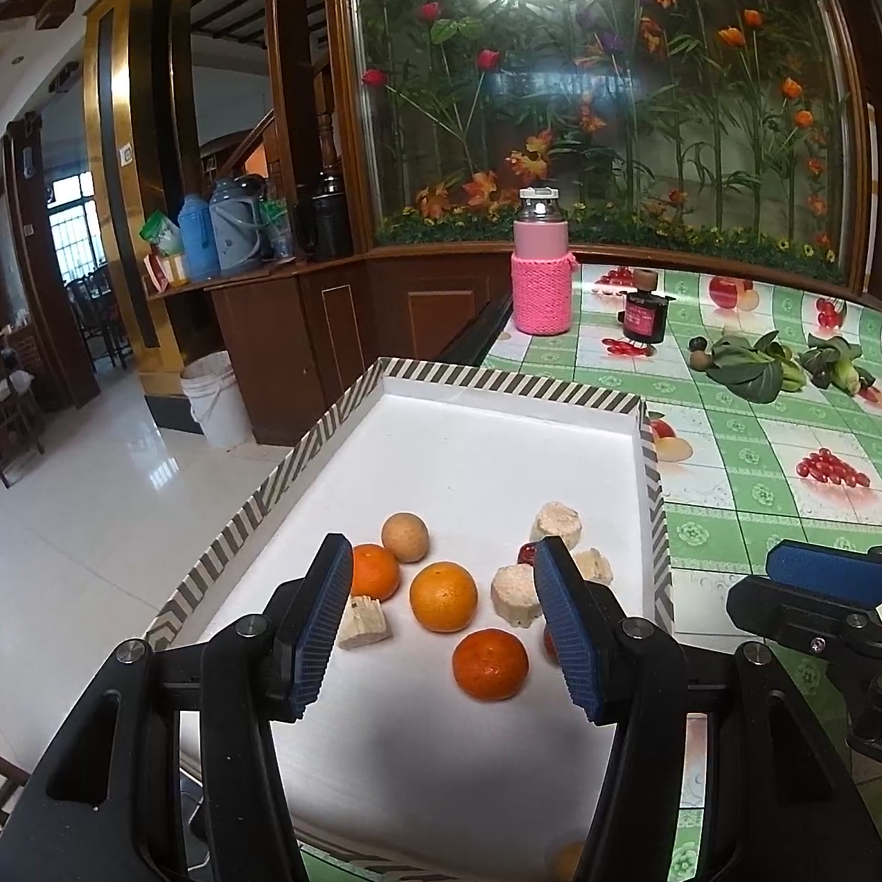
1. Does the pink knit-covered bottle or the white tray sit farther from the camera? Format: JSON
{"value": "pink knit-covered bottle"}
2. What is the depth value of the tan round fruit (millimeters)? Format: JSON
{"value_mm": 220}
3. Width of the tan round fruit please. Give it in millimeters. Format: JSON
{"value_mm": 26}
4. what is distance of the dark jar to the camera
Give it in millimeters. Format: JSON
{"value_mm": 471}
